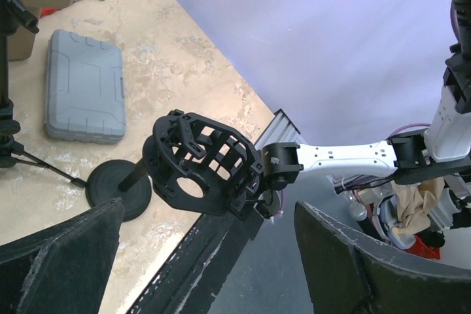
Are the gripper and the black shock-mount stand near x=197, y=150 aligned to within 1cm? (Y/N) N
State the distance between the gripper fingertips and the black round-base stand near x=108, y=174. 37.1cm
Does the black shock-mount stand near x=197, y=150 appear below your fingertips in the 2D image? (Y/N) N
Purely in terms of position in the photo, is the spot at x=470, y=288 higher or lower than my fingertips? lower
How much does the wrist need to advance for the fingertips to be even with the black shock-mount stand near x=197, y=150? 6.1cm
